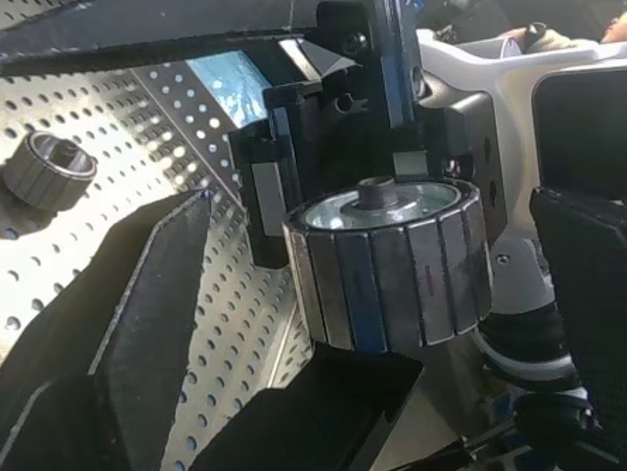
Input: Planning a pinch grasp: is the metal rollers narrower than the 1.6cm finger gap? Answer yes or no.
Output: No
Input: The metal rollers is how far from the camera, in centimeters? Tell me briefly.
Output: Measured from the camera, the metal rollers is 23.6cm away.
